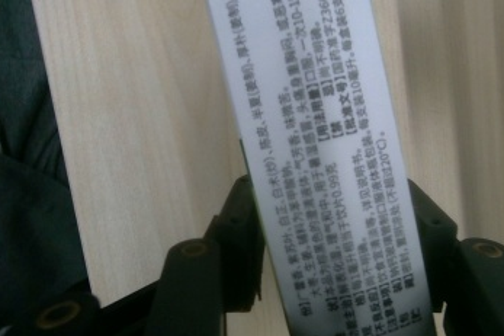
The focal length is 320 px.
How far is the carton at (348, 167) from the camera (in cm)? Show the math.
Actual size: about 4.0 cm
Edge pixels: (253, 189), (403, 156)
Apparent size = sqrt((403 - 253)^2 + (189 - 156)^2) = 154 px
Distance = focal length * actual size / apparent size = 320 * 4.0 / 154 = 8.3 cm
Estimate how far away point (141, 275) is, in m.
0.154
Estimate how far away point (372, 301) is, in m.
0.075
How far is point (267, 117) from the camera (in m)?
0.076
